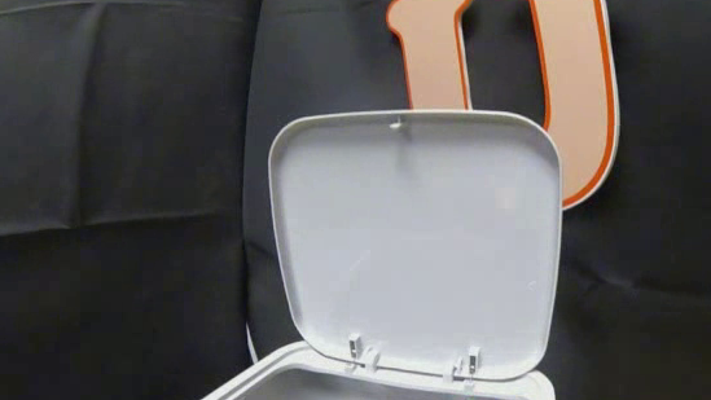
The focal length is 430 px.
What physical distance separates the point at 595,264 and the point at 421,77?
31.4 centimetres

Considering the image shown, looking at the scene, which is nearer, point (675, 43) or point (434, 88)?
point (675, 43)

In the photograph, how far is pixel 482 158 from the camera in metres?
0.243

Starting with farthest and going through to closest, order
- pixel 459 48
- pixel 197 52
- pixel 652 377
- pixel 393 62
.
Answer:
pixel 197 52 > pixel 393 62 > pixel 459 48 > pixel 652 377

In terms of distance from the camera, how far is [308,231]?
296 millimetres

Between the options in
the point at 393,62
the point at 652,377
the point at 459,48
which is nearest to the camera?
the point at 652,377

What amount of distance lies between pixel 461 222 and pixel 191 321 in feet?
2.169

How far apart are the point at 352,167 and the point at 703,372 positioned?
0.395 metres

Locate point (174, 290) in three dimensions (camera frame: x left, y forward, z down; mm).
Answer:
(348, 711, 180)

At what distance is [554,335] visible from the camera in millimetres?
392

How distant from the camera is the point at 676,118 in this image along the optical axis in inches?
10.29

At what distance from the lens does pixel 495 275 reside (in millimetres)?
250

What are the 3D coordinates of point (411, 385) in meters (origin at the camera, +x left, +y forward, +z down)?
(-0.034, 0.263, 0.148)

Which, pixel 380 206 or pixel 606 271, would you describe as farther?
pixel 606 271

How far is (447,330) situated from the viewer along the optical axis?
0.268 meters

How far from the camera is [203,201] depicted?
0.741 metres

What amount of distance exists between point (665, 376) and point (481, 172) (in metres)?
0.324

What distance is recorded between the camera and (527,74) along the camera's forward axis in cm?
36.5

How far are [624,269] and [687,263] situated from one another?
2.48 inches

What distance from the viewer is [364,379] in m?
0.277

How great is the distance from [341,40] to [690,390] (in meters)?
0.687

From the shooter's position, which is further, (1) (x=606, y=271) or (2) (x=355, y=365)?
(1) (x=606, y=271)

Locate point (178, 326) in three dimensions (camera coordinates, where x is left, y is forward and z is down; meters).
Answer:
(0.352, 0.711, 0.260)
